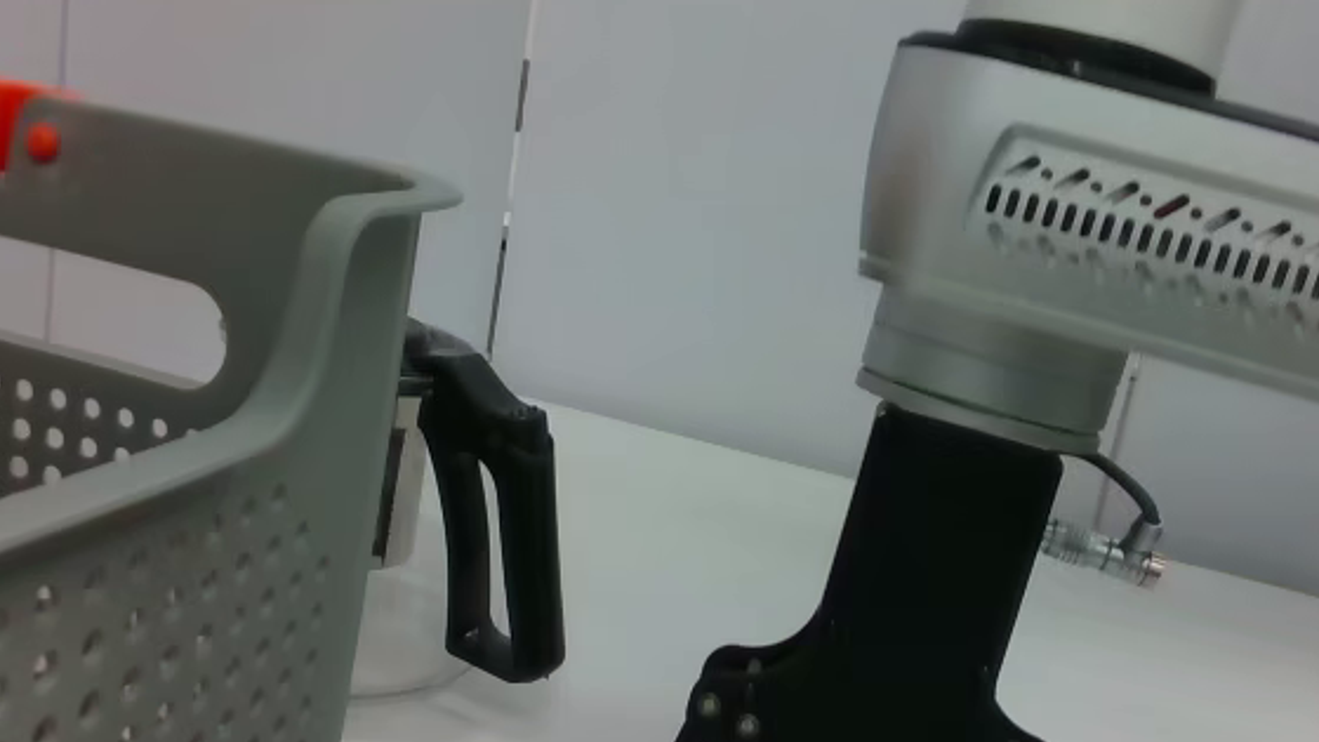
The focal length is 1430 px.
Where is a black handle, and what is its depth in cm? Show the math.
Position in the image: (479, 425)
Edge pixels: (471, 348), (518, 682)
Apparent size = √((518 − 471)² + (682 − 348)²) = 337 px
Physical size ≈ 11.2 cm
Depth = focal length × physical size / apparent size = 1430 × 11.2 / 337 = 47.5 cm
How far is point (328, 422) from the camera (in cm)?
27.2
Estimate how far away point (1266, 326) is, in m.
0.27
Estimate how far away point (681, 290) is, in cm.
88.3
